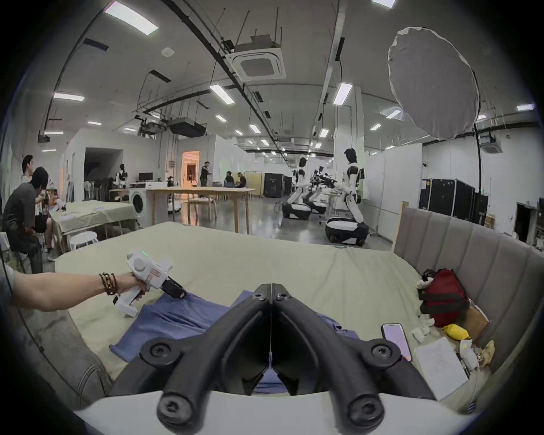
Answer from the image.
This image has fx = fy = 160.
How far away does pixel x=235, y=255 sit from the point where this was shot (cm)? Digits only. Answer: 84.8
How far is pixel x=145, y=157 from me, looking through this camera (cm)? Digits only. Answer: 554.8
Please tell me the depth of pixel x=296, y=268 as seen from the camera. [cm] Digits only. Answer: 75.4
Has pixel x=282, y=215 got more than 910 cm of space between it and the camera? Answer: no
